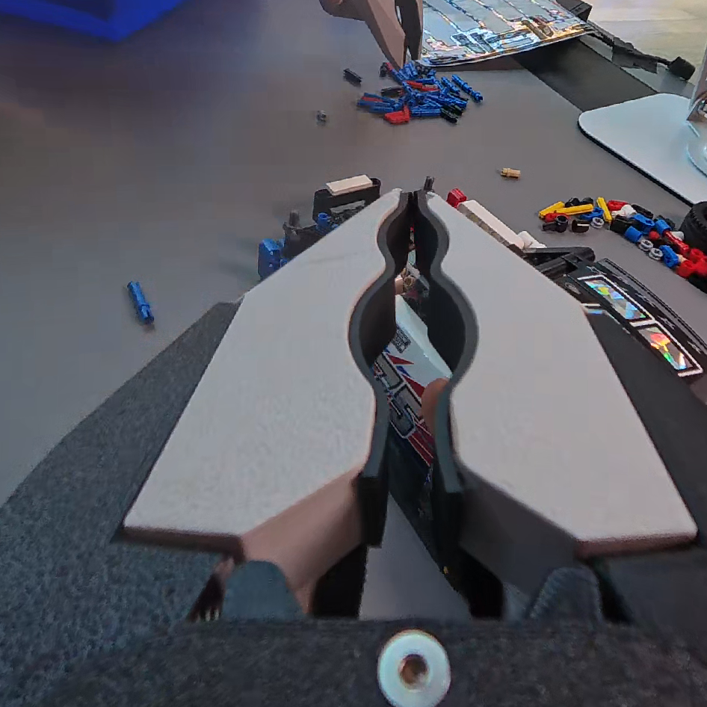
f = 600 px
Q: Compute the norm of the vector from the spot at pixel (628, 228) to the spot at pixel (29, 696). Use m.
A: Roughly 0.363 metres.
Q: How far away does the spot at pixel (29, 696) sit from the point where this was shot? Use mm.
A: Somewhere near 61 millimetres.
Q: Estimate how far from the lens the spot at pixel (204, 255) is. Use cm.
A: It's about 29.8 centimetres away.
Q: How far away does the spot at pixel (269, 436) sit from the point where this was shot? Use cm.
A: Close to 7.9 centimetres.
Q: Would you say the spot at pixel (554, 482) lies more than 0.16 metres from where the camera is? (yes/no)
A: No
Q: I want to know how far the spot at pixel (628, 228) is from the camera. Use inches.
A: 13.6 inches.
